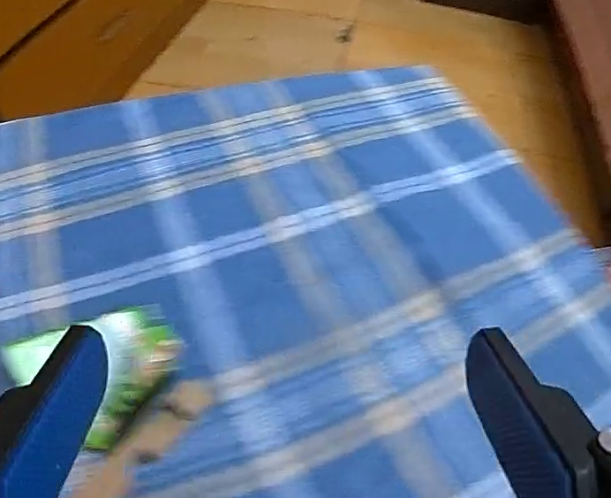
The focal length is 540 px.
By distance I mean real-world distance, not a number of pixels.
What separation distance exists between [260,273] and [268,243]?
0.061ft

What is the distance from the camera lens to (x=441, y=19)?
5.303 ft

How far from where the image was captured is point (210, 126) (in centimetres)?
30.9

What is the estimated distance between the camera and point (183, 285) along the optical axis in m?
0.24

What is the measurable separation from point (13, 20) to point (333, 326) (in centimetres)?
78.3

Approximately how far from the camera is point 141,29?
116.9 cm

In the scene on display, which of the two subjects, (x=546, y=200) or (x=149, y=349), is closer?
(x=149, y=349)

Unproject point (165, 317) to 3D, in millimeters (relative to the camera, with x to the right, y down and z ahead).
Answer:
(-59, 30, 223)

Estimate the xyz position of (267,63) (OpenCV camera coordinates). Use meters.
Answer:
(-0.101, -0.488, 1.373)

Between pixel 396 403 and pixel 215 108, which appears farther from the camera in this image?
pixel 215 108

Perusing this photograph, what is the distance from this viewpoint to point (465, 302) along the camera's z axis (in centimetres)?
23.8

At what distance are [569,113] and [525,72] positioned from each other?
0.20 metres

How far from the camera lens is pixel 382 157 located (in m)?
0.30

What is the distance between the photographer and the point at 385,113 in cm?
32.8

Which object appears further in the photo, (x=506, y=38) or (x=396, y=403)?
(x=506, y=38)

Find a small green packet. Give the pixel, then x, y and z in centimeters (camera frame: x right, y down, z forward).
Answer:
(145,363), at (-6.2, 4.5, 20.3)

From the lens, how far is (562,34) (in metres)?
1.34

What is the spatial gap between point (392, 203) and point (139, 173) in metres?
0.13
